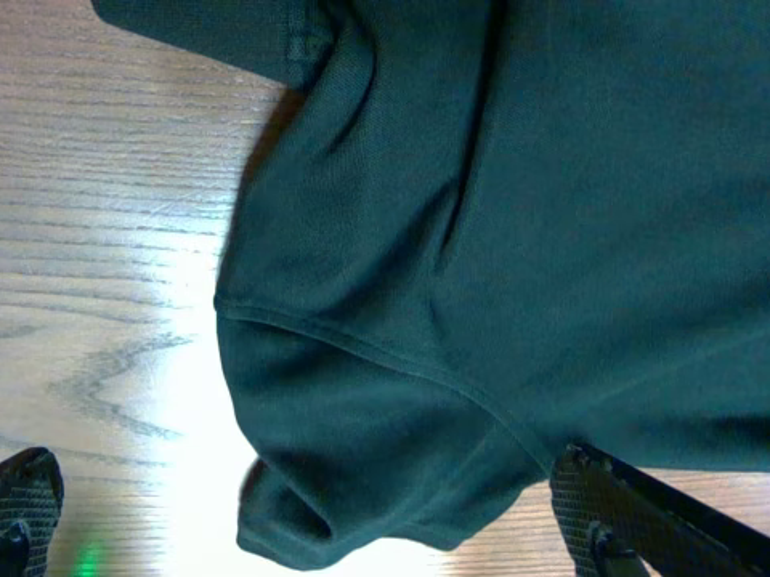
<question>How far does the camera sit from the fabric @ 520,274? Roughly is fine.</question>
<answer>I'd say 22cm.</answer>
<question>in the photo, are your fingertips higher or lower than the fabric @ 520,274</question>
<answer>The fingertips are lower in the photo.</answer>
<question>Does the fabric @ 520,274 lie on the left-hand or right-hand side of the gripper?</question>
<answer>That's right.</answer>
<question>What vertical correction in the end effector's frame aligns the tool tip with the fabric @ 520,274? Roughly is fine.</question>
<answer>Go 2cm down.</answer>
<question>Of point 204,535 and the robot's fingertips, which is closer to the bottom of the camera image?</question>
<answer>Point 204,535 is nearer the bottom of the camera image than the robot's fingertips.</answer>
